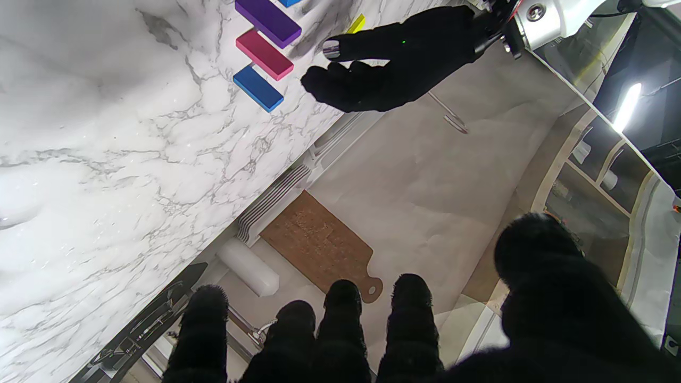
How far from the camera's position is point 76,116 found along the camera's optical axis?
6.23 inches

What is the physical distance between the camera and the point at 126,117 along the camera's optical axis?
0.616 feet

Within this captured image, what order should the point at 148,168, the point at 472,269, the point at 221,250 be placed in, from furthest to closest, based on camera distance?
the point at 472,269, the point at 221,250, the point at 148,168

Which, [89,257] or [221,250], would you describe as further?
[221,250]

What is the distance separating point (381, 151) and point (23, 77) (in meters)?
0.77

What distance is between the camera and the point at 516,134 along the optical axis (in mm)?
983

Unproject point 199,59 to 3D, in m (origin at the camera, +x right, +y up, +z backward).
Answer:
(-0.094, 0.097, -0.205)

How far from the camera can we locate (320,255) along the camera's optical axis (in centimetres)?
70.7

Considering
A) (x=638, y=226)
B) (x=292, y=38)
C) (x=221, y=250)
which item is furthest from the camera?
(x=638, y=226)

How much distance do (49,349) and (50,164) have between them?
12.36 inches

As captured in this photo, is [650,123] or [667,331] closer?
[667,331]

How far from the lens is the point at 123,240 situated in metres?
0.30

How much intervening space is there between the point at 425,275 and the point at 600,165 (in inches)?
34.66

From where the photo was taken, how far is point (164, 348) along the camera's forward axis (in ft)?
1.98

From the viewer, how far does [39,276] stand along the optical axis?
228 millimetres

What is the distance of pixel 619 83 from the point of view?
358.0 centimetres

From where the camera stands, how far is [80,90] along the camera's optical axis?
14.9 cm

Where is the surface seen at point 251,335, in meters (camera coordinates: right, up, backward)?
(-0.174, -0.301, -0.624)

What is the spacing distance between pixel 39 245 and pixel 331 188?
0.61 metres

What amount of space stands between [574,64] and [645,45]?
7.614ft

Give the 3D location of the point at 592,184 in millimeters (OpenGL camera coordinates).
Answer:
(928, 42, -1022)

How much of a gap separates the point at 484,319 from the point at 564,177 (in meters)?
0.62
